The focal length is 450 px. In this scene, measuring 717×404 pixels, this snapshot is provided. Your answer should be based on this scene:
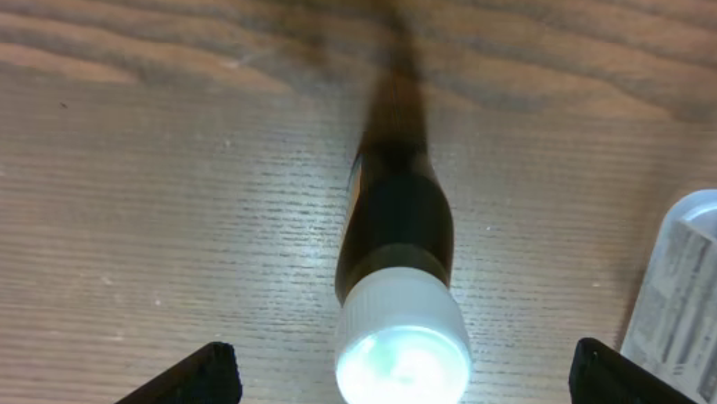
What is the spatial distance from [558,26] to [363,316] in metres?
0.146

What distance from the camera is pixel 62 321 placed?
22.5 cm

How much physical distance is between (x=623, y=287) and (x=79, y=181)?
256mm

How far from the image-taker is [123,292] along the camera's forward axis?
0.719 ft

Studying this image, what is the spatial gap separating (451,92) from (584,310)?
0.429ft

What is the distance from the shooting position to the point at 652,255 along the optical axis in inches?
8.09

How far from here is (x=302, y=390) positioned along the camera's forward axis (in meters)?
0.238

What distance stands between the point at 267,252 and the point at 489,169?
0.107 m

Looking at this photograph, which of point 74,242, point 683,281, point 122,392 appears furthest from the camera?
point 122,392

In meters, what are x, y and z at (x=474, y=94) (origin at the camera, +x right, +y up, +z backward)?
(0.048, 0.044, -0.183)

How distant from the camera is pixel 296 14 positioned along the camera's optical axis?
6.86 inches

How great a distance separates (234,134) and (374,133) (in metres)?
0.058

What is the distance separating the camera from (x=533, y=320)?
22.0 cm

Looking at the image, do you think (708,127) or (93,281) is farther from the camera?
(93,281)

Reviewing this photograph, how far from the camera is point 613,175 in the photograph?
0.634 ft

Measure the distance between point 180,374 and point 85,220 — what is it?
0.158m

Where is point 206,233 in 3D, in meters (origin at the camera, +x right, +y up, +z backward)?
(-0.068, -0.014, -0.207)

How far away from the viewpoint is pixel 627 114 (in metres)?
0.184

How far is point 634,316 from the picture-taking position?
0.213 metres

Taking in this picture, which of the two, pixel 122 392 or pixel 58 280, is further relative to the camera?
pixel 122 392

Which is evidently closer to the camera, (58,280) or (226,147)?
(226,147)

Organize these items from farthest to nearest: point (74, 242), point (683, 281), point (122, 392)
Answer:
1. point (122, 392)
2. point (74, 242)
3. point (683, 281)

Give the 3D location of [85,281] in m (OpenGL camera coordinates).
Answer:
(-0.127, -0.037, -0.217)
